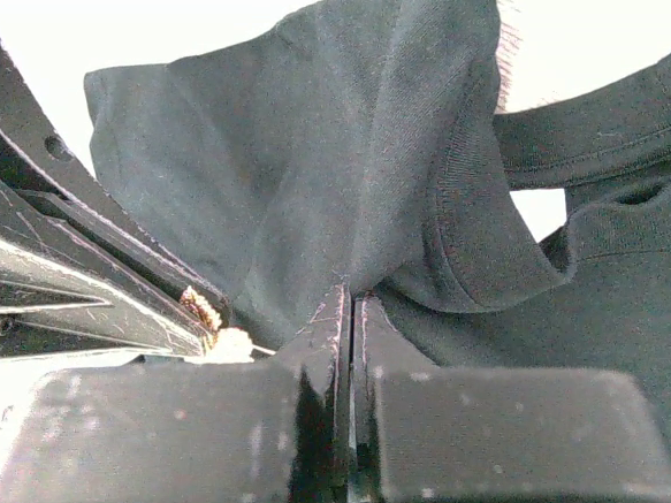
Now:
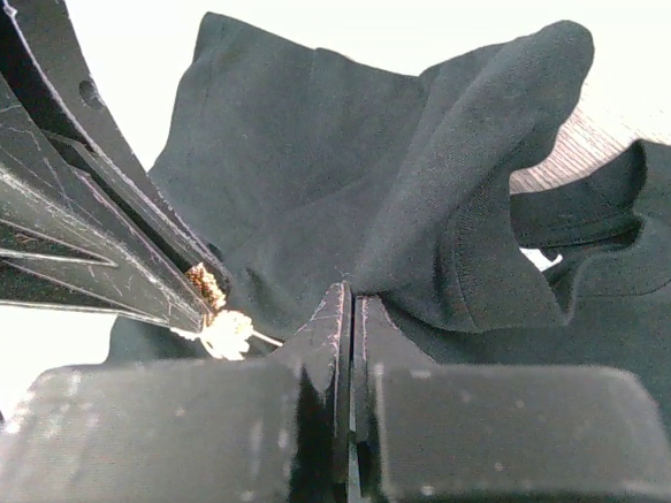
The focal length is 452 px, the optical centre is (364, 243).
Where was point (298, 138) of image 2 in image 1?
[248, 146]
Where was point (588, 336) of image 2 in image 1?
[611, 332]
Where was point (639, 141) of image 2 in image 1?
[641, 74]
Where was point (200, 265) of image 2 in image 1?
moved
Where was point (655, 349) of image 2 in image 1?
out of view
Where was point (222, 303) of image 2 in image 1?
moved
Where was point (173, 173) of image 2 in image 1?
[137, 208]
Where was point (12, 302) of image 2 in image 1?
moved
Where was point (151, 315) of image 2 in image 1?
moved
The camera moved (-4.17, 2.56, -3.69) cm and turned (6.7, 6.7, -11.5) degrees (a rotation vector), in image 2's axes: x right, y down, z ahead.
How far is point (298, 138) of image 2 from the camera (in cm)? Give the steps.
Same point in image 1: (248, 146)
Lens distortion: small
With the camera's turn undone = (248, 146) rotated by (-6.7, -6.7, 11.5) degrees = (210, 171)
Shift in x = 210 - 298 = -88 px
Pixels from centre = 210 - 364 = -154 px
Depth = (focal length * move right - pixels from centre * move ahead) / shift = (452 * (-4.17) - (-154) * (-3.69)) / (-88) = (-1884.84 - 568.26) / (-88) = -2453.1 / (-88) = 27.9 cm
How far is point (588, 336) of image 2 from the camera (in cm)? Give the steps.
Same point in image 1: (611, 332)
Lens distortion: small
With the camera's turn undone = (611, 332) rotated by (-6.7, -6.7, 11.5) degrees = (527, 424)
Shift in y = 424 - 336 = 88 px
Pixels from centre = 424 - 243 = 181 px
Depth = (focal length * move down - pixels from centre * move ahead) / shift = (452 * 2.56 - 181 * (-3.69)) / 88 = (1157.12 - (-667.89)) / 88 = 1825.01 / 88 = 20.7 cm
